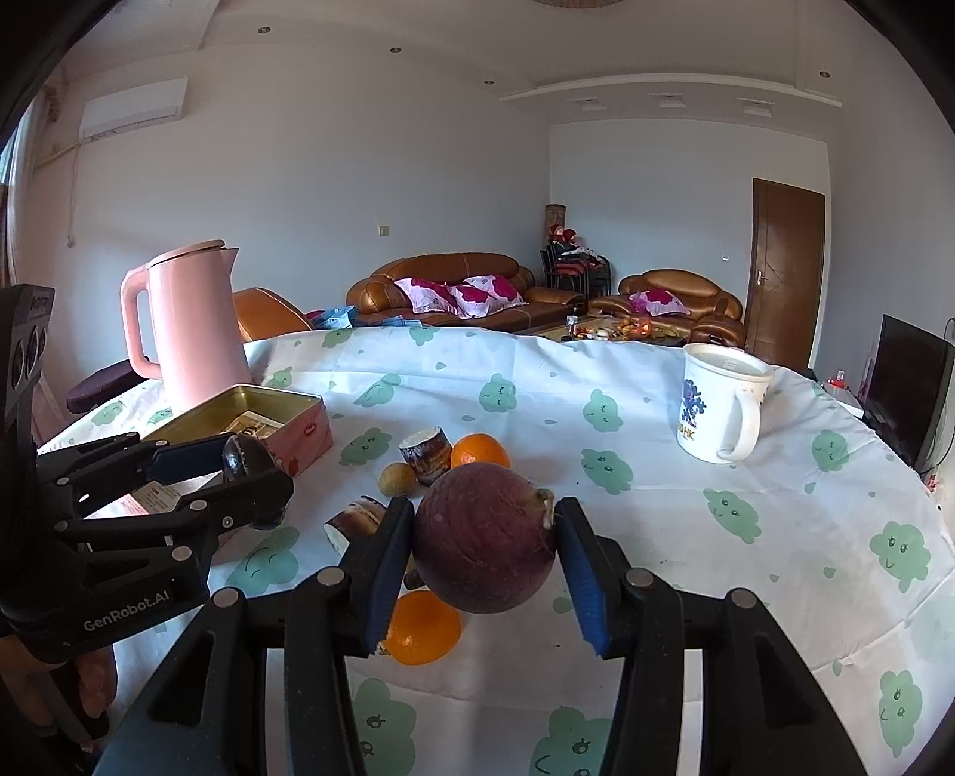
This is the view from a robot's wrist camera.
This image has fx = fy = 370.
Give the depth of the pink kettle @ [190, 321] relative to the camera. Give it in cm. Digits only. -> 34.6
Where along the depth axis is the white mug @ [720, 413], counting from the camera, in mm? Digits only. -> 279
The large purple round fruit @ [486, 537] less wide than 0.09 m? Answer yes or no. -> yes
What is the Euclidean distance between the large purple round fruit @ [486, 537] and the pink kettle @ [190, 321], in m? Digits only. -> 0.471
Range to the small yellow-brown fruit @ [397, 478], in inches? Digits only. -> 10.3
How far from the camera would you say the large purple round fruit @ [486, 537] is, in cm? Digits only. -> 9.7
